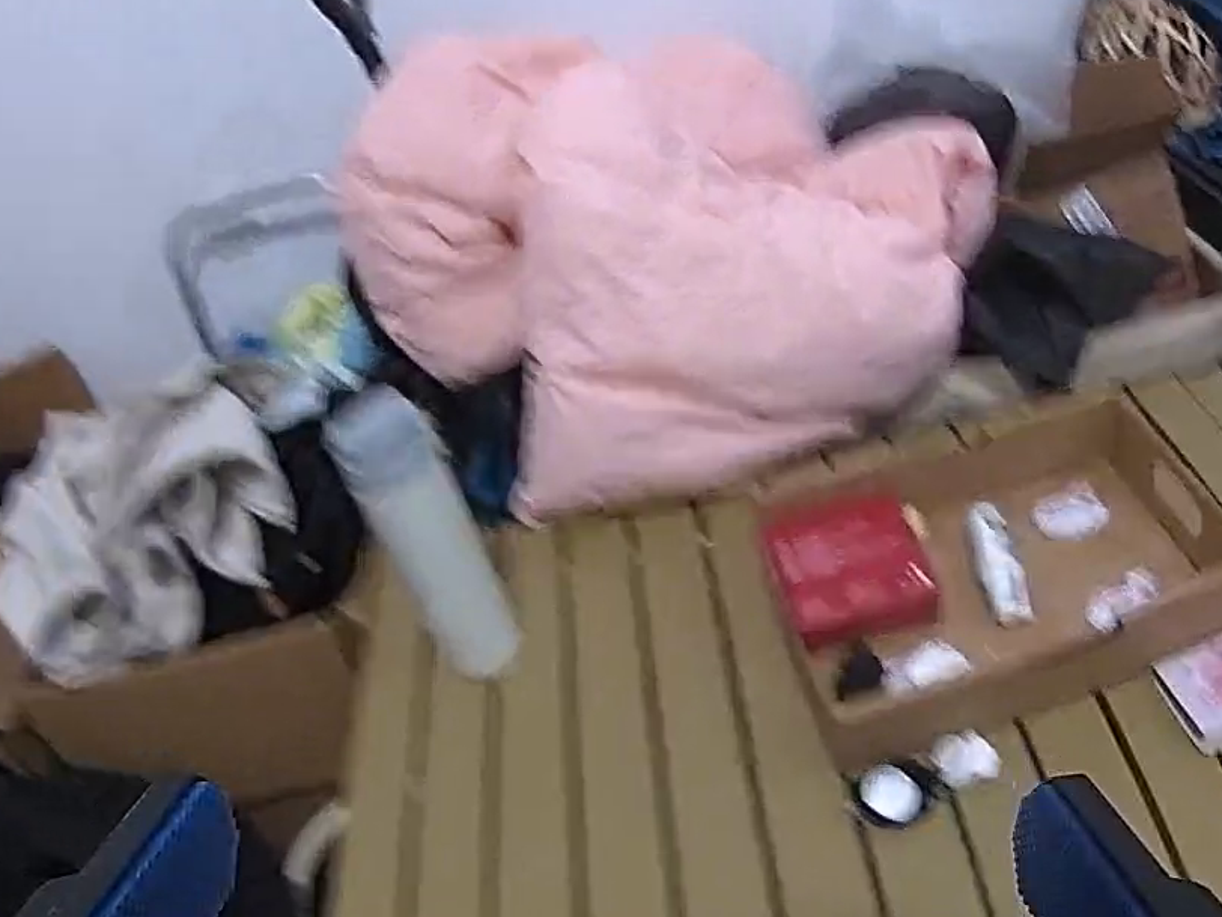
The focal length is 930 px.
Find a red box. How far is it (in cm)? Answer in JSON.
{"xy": [848, 566], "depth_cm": 63.0}
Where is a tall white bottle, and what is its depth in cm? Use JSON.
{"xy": [423, 533], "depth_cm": 59.8}
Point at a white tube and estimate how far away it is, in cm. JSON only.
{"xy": [998, 557], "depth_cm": 61.3}
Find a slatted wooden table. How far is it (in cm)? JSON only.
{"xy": [628, 908], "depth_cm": 51.8}
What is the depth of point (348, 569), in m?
0.826
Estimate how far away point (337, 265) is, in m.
1.162
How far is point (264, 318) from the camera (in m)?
1.194
